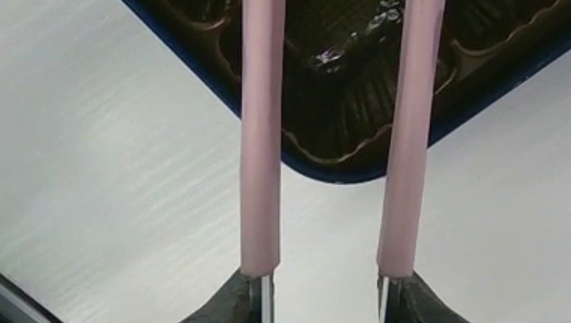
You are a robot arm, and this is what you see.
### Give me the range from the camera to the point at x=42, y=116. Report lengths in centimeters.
about 20.6 centimeters

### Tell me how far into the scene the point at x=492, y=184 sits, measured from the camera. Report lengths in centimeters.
about 21.9 centimeters

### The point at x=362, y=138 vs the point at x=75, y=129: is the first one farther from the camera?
no

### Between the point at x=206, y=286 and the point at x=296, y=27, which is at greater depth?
the point at x=206, y=286

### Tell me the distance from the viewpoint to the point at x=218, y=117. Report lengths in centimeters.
about 20.7 centimeters

